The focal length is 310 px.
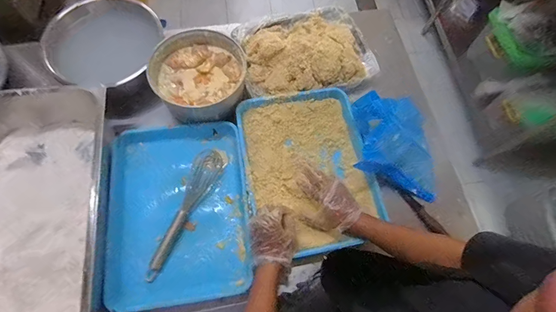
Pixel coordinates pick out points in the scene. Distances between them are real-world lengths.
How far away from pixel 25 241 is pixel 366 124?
0.799 meters

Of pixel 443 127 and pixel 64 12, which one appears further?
pixel 443 127

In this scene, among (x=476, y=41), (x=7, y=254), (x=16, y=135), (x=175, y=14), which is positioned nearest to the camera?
(x=7, y=254)

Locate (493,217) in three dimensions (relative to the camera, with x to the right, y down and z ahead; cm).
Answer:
(102.7, 29.2, 147.3)

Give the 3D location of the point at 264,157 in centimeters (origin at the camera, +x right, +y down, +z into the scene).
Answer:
(-3.3, 0.5, 77.8)

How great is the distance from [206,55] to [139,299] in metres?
0.592

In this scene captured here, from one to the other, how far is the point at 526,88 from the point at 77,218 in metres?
1.866

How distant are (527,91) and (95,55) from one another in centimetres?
178.4

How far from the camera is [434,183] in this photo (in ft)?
2.529

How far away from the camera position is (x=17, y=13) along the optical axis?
5.065 ft

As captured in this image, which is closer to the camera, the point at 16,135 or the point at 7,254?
the point at 7,254

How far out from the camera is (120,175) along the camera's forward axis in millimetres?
716

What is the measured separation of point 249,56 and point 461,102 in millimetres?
1346

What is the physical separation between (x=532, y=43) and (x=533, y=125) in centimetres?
39.9

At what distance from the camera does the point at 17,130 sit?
2.478ft

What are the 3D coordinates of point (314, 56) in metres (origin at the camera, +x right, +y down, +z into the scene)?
(0.098, -0.264, 0.822)

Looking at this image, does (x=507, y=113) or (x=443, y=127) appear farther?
(x=443, y=127)

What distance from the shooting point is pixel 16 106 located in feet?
2.576

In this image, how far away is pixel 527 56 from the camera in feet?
4.765

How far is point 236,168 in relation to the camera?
0.775 metres

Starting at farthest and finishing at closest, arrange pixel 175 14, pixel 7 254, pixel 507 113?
pixel 175 14
pixel 507 113
pixel 7 254

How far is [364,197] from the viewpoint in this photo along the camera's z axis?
0.741m

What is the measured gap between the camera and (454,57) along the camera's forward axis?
1.806m
